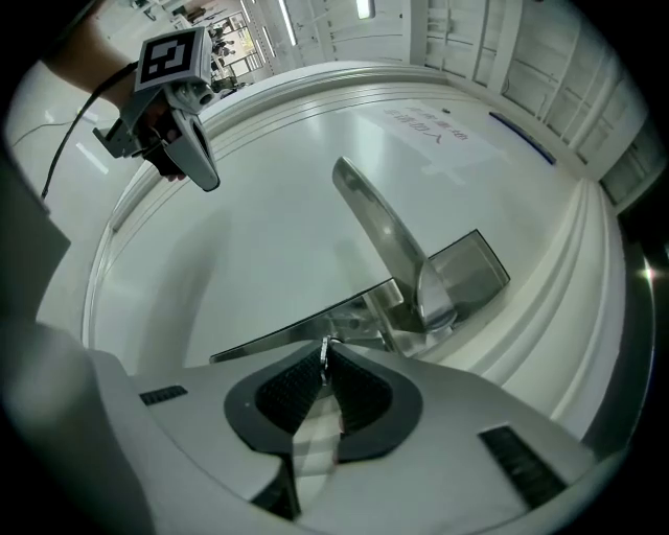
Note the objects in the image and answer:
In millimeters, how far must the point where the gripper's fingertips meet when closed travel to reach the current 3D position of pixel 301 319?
42

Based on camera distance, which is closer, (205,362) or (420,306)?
(420,306)

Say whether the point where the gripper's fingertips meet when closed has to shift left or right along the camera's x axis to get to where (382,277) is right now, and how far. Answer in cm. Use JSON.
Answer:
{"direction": "right", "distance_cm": 5.3}

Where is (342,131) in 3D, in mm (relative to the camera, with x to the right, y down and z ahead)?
(17, -268, 256)

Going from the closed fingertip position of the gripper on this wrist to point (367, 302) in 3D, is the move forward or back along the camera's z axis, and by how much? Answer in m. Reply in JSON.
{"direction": "forward", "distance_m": 0.029}

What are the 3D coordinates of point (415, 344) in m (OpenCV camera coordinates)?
(0.067, 0.064, 0.113)

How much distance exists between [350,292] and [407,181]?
167 millimetres

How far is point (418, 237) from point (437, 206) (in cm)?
5.7

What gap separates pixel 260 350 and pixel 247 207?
19.5 centimetres

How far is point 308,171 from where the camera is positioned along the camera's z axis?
21.8 cm

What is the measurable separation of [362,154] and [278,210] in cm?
16.0

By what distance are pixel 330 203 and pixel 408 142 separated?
0.196m

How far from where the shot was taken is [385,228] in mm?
89

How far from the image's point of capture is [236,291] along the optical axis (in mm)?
162

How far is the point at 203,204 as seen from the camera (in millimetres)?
238

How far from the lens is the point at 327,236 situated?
0.171 metres

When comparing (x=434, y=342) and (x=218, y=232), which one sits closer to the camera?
(x=434, y=342)

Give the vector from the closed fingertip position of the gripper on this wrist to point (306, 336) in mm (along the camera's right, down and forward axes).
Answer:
(-17, 10, 25)

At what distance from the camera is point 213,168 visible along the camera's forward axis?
14.6 cm

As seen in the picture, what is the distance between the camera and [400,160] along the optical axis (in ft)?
0.668

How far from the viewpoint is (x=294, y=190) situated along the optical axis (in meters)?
0.206

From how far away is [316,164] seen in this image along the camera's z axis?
0.222m

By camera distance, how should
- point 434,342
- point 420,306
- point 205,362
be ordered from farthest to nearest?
point 205,362, point 434,342, point 420,306

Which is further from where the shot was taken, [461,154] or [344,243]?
[461,154]

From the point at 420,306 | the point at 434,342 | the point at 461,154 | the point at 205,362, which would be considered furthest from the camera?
the point at 461,154

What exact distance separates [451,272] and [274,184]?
25.9 cm

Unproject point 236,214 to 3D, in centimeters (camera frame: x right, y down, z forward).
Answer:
(-14.5, -7.7, 20.7)
